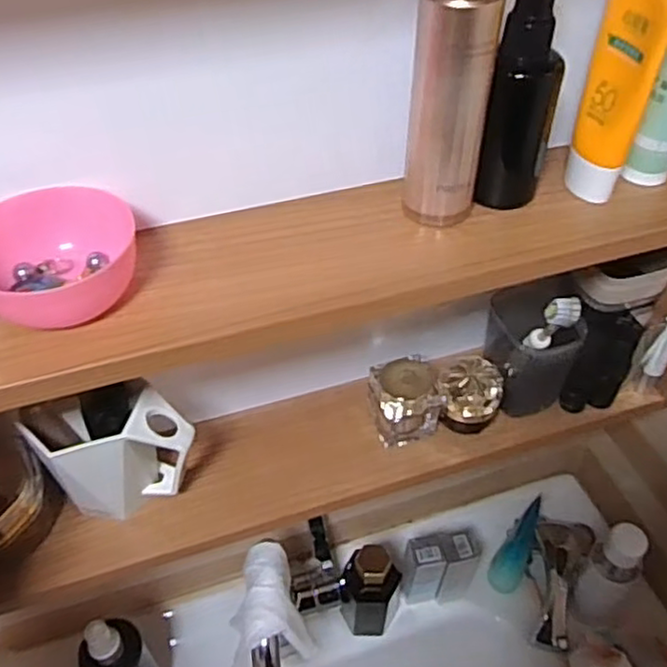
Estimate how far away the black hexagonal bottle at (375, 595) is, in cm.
73.0
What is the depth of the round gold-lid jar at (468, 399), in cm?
53.3
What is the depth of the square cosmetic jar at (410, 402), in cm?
52.9
